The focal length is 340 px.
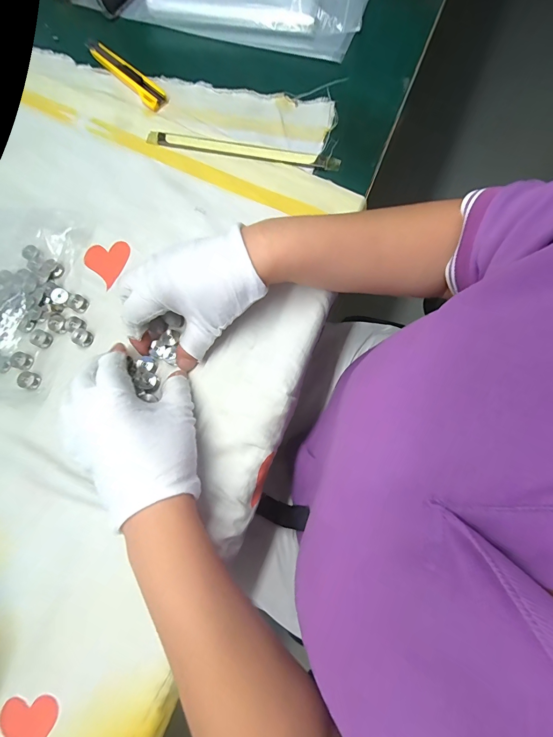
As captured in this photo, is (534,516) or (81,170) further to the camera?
(81,170)

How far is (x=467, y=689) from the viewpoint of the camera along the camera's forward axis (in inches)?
5.26

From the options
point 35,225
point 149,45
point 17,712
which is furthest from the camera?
point 149,45

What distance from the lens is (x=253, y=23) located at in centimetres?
37.8

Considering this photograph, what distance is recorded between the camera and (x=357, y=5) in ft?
1.191

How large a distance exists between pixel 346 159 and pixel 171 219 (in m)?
0.184

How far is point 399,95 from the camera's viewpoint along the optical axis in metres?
0.363

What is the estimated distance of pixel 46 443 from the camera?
0.938 feet

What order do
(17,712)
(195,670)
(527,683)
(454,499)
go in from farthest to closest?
(17,712) > (195,670) > (454,499) > (527,683)

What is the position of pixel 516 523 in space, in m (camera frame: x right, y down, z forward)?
(0.099, 0.065, 0.142)

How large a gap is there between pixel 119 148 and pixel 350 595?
1.453 feet

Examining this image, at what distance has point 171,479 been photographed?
22.0 cm

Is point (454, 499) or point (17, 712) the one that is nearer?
point (454, 499)

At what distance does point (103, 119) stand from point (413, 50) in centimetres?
34.7

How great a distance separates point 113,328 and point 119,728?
0.294 meters

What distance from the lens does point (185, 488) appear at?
22.3 cm

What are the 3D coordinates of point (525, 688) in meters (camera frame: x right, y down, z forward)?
(0.088, 0.113, 0.121)

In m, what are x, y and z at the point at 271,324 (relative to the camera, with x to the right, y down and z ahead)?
(-0.005, -0.039, 0.303)

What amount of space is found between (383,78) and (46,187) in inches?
14.67

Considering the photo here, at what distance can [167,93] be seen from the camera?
1.219ft

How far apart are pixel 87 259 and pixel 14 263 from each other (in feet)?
0.233

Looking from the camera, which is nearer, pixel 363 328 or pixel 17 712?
pixel 17 712

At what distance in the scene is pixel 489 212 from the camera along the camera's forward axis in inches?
10.06
